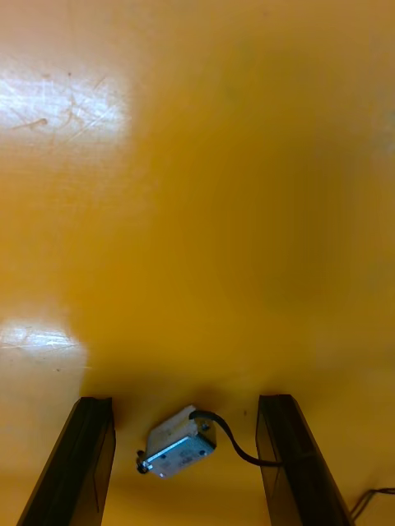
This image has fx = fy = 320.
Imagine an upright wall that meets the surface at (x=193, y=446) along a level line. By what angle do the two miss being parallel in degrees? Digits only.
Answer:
87
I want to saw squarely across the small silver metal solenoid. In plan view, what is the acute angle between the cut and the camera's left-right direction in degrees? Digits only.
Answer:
56
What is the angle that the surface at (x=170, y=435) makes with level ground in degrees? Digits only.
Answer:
84
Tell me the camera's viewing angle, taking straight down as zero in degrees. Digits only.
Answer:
23
